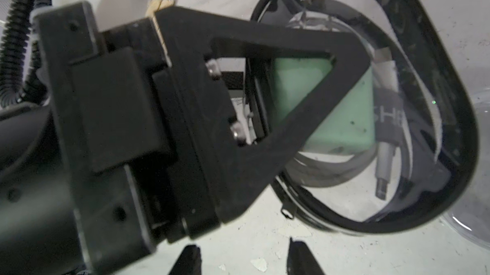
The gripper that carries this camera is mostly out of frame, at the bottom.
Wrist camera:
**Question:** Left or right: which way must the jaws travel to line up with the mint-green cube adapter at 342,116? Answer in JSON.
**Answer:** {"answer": "right"}

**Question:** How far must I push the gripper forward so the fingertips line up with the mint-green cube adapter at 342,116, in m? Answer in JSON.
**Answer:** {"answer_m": 0.031}

